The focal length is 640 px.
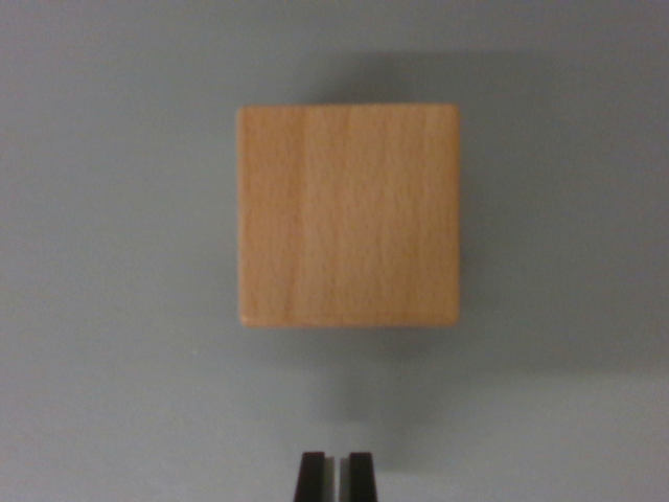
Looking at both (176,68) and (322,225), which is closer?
(322,225)

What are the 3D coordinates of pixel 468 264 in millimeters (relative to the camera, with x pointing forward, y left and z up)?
(170, -34, -2)

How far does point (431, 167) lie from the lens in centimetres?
12.6

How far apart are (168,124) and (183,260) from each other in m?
0.04

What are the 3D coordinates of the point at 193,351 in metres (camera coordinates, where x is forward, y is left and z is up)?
(0.171, 0.039, -0.025)

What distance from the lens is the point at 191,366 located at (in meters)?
0.17

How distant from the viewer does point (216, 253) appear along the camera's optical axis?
17.0cm

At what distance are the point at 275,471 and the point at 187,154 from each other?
8.8cm

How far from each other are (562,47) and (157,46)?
10.6cm

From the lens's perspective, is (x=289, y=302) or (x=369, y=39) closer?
(x=289, y=302)

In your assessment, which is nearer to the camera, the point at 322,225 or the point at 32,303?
the point at 322,225

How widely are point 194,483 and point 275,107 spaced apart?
0.344 ft

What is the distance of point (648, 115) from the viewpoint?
16.8 cm

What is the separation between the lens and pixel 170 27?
0.551 ft

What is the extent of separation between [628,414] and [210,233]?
0.397 feet

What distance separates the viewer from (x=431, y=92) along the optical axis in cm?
16.8

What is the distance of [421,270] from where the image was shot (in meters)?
0.13

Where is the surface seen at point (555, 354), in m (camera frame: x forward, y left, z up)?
(0.170, -0.057, -0.026)

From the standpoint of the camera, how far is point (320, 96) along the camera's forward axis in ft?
0.55

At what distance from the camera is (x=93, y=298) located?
171 millimetres

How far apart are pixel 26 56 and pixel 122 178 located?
0.04 m
